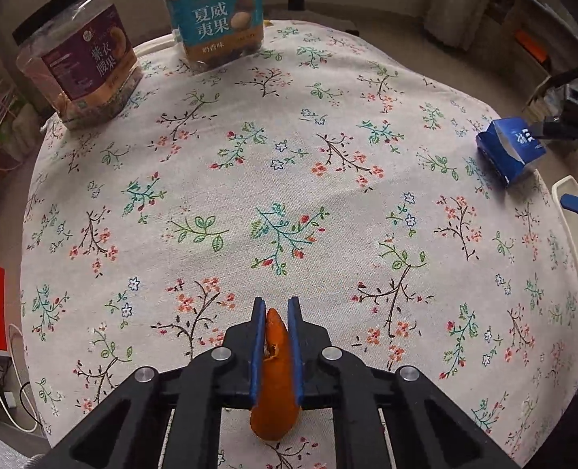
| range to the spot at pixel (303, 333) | 3.7 in |
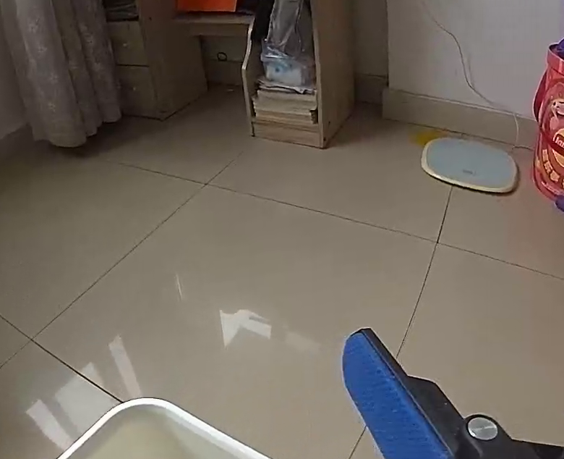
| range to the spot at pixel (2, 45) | 46.5 in |
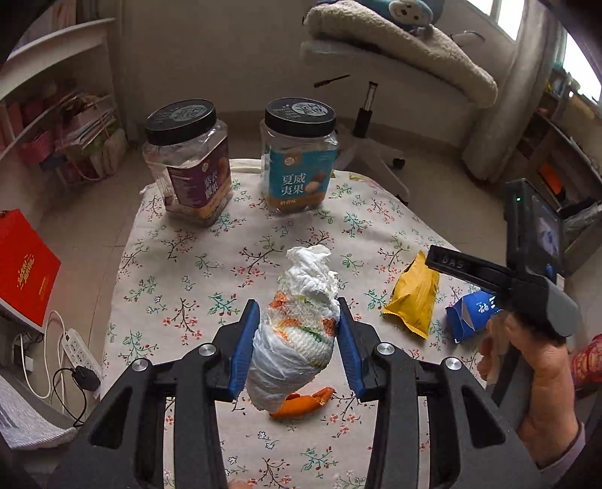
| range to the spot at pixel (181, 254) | 11.7 in |
